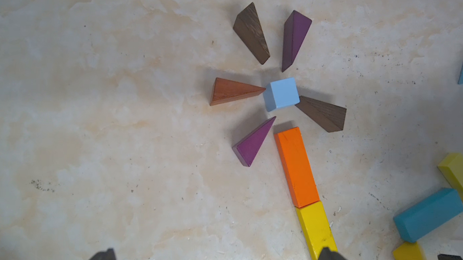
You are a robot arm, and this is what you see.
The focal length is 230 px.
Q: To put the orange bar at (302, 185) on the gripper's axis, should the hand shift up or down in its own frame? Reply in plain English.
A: For pointing at the orange bar at (302, 185), the required vertical shift in the tool frame is down.
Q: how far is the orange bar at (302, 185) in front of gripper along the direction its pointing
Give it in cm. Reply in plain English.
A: The forward distance from the fingertips along the gripper's pointing direction to the orange bar at (302, 185) is 15 cm.
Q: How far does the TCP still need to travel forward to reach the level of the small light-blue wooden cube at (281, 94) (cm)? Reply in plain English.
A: Measured along the approach axis, the fingertips are short of the small light-blue wooden cube at (281, 94) by 19 cm.
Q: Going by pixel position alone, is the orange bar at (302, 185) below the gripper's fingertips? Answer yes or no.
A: No.
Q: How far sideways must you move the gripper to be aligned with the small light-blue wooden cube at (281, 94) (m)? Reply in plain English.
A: The horizontal offset in the image from the tool tip to the small light-blue wooden cube at (281, 94) is 0.08 m to the right.
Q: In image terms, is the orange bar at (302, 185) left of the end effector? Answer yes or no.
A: No.
